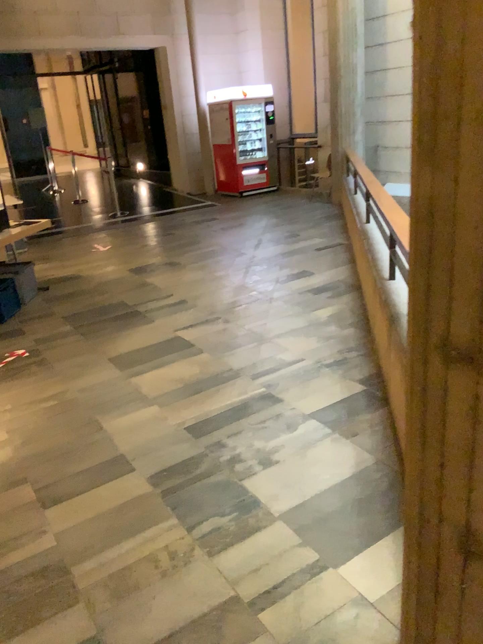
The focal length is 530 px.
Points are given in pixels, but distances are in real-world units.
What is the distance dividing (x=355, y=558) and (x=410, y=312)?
1241mm

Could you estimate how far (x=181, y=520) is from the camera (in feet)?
7.33

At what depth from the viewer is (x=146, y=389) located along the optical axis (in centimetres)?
337

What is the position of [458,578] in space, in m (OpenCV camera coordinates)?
(0.47, 0.57, 1.15)

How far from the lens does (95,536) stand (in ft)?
7.19

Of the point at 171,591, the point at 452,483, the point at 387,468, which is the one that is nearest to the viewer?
the point at 452,483

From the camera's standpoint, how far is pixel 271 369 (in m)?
3.47

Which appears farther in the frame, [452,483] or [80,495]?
[80,495]

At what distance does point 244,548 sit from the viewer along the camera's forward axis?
206 centimetres

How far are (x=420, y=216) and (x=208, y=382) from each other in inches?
99.0

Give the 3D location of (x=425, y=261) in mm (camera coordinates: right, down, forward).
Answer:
(354, -102, 1024)

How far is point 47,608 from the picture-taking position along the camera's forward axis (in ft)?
6.18

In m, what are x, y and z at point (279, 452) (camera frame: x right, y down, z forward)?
(0.19, 0.68, 2.62)

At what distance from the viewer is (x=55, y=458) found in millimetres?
2742

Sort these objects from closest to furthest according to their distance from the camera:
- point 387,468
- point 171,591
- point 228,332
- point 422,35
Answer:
point 422,35, point 171,591, point 387,468, point 228,332

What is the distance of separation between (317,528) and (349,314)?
2.36 m

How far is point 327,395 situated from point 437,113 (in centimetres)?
234

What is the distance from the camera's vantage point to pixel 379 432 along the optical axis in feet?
8.84

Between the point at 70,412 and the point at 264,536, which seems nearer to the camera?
the point at 264,536

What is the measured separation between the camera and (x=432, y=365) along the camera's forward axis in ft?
3.48

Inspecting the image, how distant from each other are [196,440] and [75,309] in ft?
8.56

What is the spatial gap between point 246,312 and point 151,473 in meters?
2.14

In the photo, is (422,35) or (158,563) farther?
(158,563)
